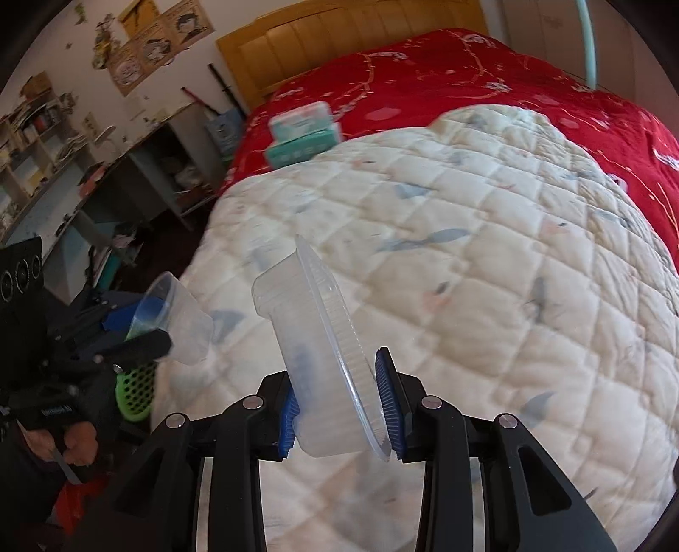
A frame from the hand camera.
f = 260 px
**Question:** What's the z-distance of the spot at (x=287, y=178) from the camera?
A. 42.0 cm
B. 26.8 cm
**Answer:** A. 42.0 cm

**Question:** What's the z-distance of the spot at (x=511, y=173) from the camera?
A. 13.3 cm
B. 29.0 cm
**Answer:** B. 29.0 cm

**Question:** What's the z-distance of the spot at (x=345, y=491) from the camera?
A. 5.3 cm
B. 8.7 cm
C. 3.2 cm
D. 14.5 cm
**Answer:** D. 14.5 cm

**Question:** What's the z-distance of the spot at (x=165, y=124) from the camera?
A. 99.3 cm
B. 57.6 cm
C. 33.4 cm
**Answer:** A. 99.3 cm

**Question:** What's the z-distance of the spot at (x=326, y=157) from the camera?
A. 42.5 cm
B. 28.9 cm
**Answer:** A. 42.5 cm

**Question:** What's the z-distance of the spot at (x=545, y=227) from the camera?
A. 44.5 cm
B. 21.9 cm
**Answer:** B. 21.9 cm

